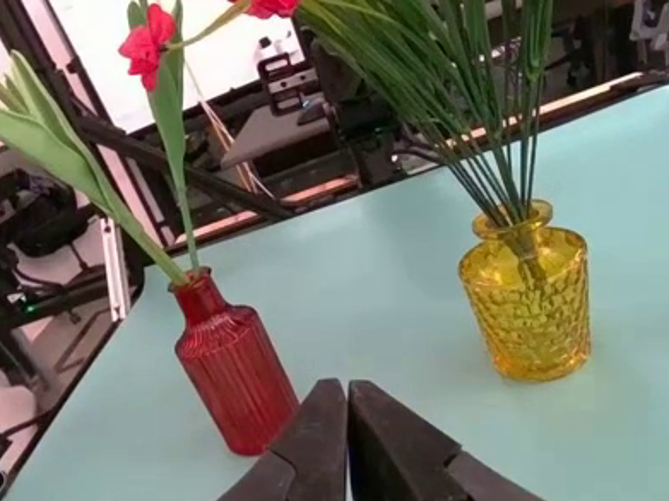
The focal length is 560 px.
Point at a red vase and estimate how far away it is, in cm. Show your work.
Position in the image: (226, 351)
Opposite edges: (192, 382), (270, 340)
Span in the image = √((270 - 192)² + (382 - 340)²) = 89 px
Physical span ≈ 5.7 cm
Depth = focal length × physical span / span in the image = 560 × 5.7 / 89 = 35.9 cm
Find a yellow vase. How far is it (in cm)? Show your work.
Position in the image: (526, 267)
Opposite edges: (474, 309), (587, 277)
Span in the image = √((587 - 474)² + (309 - 277)²) = 117 px
Physical span ≈ 6.5 cm
Depth = focal length × physical span / span in the image = 560 × 6.5 / 117 = 31.1 cm
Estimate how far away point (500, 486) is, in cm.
6.5
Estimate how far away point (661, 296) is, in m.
0.366
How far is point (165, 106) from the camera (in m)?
0.306
